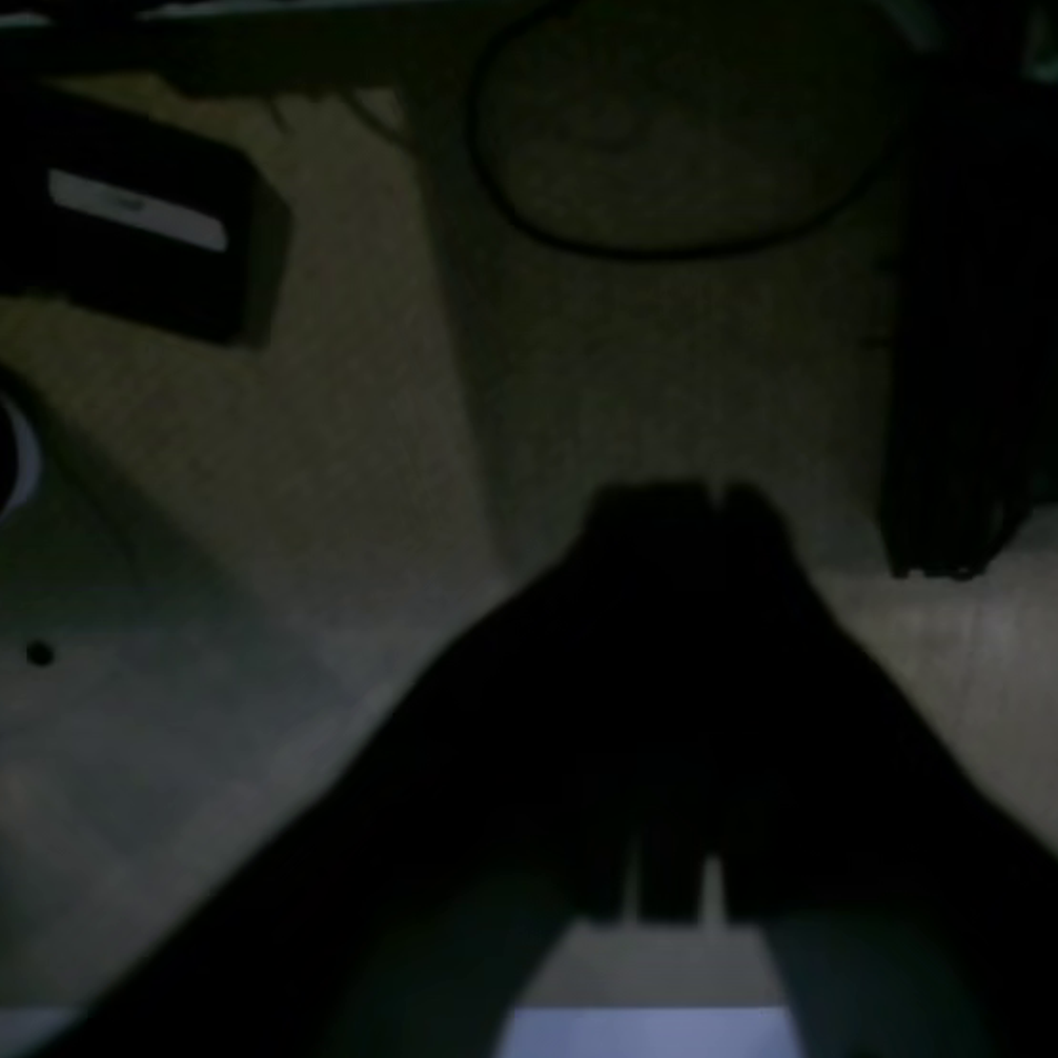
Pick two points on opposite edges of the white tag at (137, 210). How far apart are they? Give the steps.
True span ≈ 9.6 cm
Endpoints: (50, 185), (226, 236)
Span in pixels = √((226 - 50)² + (236 - 185)²) = 183 px
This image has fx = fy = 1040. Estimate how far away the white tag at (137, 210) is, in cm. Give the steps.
Distance = focal length × true span / span in pixels = 1040 × 9.6 / 183 = 54.6 cm
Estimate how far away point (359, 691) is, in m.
0.798
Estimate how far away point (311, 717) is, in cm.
81.8
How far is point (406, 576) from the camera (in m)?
0.733
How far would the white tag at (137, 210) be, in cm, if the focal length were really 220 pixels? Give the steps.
Distance = focal length × true span / span in pixels = 220 × 9.6 / 183 = 11.5 cm
